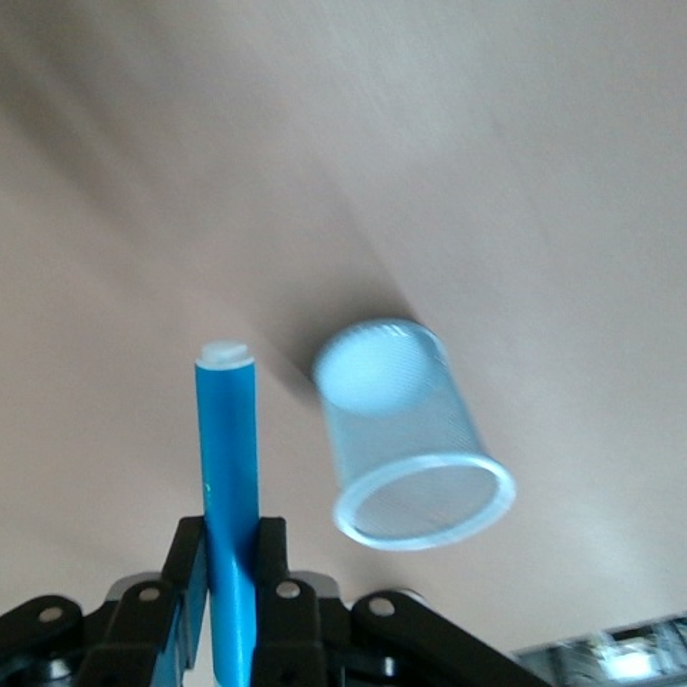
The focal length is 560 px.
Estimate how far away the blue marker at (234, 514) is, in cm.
14.0
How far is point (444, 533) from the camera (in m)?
0.31
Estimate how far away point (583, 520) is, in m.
0.51
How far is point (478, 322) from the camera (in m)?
0.33
